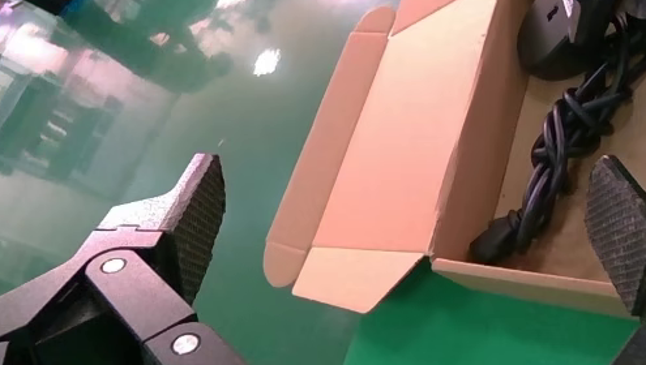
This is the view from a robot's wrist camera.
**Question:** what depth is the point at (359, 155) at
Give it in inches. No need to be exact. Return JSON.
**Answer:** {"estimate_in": 20}

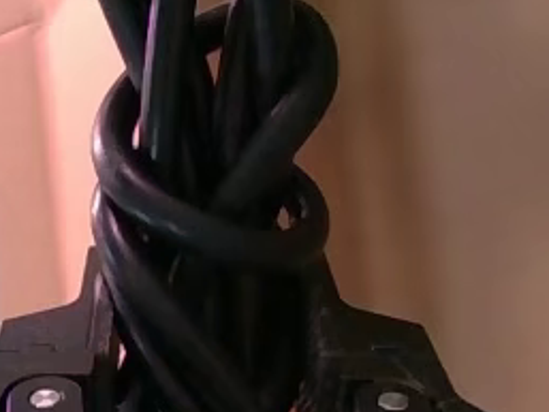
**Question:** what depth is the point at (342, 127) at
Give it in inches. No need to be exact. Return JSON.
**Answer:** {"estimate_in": 11}

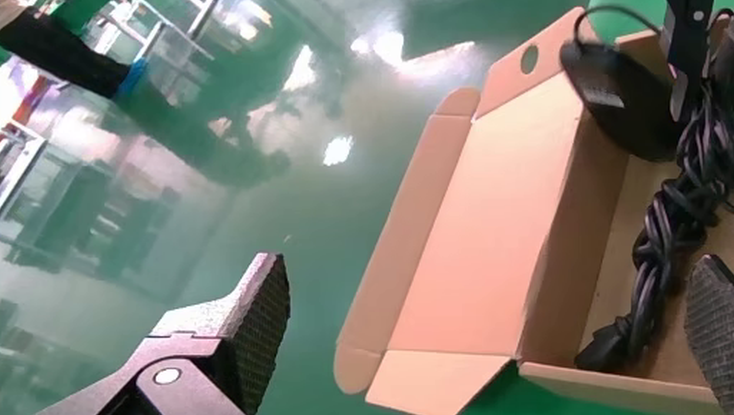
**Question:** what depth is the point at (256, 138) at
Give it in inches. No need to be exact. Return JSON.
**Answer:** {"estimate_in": 103}

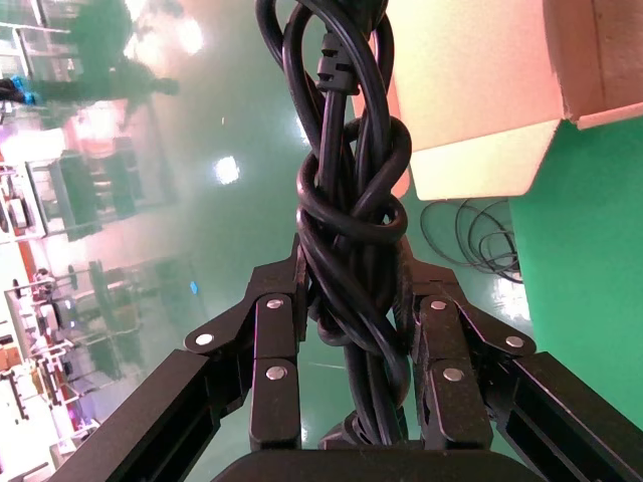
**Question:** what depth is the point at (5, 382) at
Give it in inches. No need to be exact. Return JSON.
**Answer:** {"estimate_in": 133}

